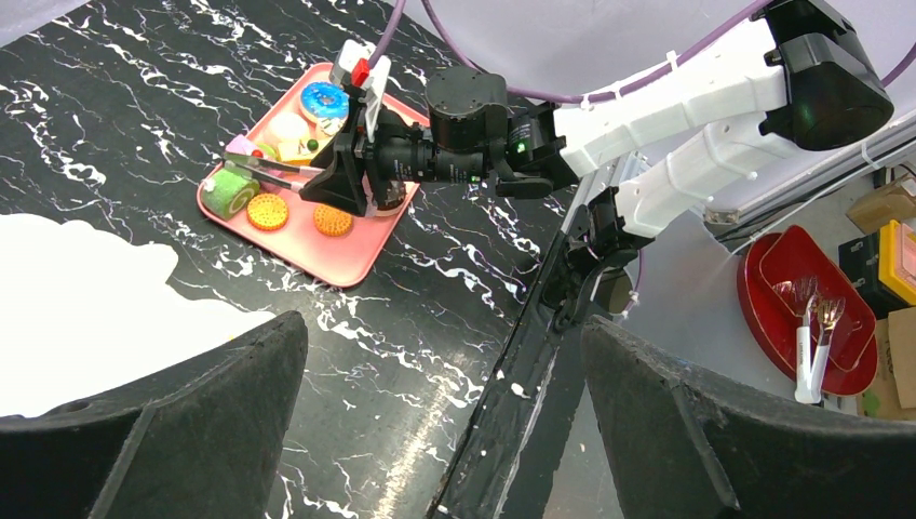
For this image, determine the depth of the pink rectangular tray. -> 0.575 meters.
Teleop here, how wide is the green roll at (x=230, y=189) so I can set the jaws? -> 0.054 meters.
